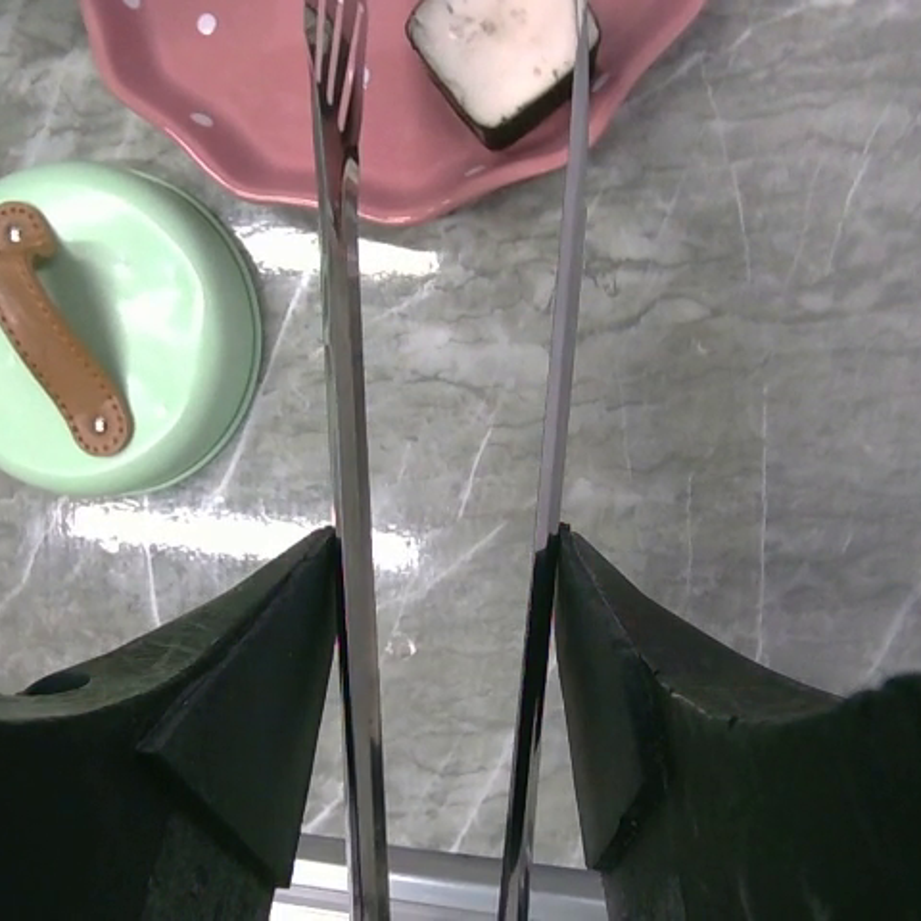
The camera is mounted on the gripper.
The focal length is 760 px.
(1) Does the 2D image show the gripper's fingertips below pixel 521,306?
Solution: Yes.
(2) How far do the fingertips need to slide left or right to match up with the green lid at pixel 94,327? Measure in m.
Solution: 0.110 m to the left.
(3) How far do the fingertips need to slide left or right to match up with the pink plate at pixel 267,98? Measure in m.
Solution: 0.059 m to the left.
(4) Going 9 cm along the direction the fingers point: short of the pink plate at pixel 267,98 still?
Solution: Yes.
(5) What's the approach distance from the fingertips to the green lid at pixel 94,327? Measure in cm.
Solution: 9.4 cm.
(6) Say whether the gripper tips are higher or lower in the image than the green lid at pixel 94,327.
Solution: Lower.
